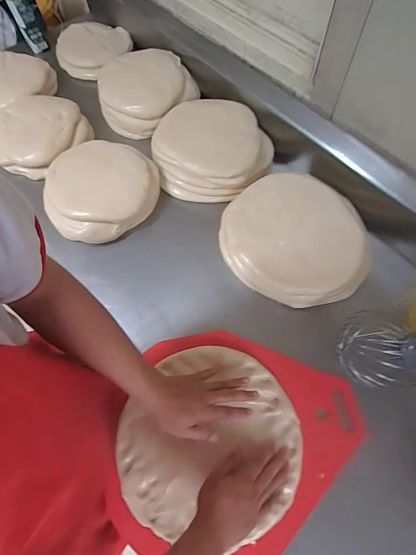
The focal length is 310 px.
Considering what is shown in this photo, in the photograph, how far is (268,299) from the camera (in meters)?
0.680

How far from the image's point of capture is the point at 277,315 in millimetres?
675

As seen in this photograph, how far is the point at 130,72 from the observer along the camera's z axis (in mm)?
934

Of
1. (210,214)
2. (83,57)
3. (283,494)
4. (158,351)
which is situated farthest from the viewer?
(83,57)

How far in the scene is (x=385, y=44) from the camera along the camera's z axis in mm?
505

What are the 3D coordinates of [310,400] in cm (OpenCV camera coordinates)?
(19.9, 23.7, 59.8)

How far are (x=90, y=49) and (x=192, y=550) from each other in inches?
49.09

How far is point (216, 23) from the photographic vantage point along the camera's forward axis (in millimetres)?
799

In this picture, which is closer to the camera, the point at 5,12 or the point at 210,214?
the point at 210,214

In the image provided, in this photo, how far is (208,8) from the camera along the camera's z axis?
778mm

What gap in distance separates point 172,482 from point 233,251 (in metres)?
0.448

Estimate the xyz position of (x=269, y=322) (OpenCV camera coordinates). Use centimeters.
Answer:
(13.4, 9.7, 67.2)

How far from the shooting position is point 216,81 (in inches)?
33.92

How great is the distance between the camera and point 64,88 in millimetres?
1087

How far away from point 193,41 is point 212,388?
0.962 metres

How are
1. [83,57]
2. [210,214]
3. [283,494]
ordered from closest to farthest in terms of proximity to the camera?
[283,494] < [210,214] < [83,57]

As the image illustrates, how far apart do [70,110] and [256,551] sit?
3.589 feet

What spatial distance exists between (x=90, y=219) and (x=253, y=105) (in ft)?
1.617

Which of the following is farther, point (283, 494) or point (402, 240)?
point (402, 240)

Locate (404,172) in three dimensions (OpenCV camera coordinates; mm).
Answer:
(391, -208, 615)

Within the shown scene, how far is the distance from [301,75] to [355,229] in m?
0.374

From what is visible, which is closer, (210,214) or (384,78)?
(384,78)

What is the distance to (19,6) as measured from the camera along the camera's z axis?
2.994 feet
